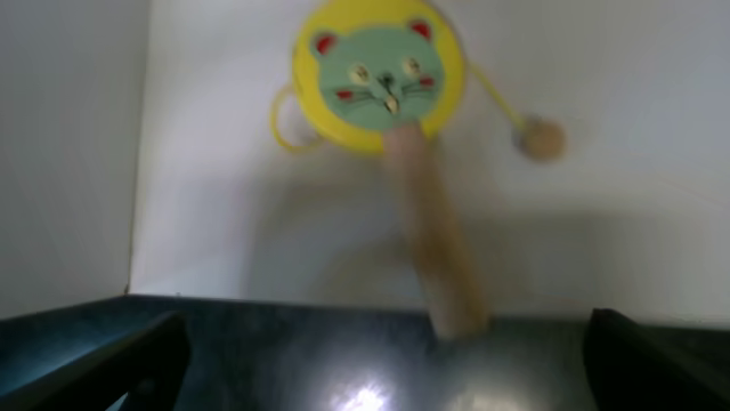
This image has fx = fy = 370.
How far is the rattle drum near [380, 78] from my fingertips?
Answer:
0.075 metres
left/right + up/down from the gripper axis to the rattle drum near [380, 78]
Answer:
right 0.004 metres, up 0.058 metres
